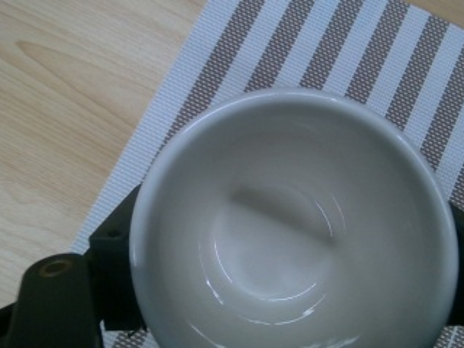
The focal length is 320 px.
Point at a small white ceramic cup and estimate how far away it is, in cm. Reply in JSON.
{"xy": [295, 250], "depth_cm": 11.4}
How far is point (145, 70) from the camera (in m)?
0.152
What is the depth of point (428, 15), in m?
0.164
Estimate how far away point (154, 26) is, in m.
0.155
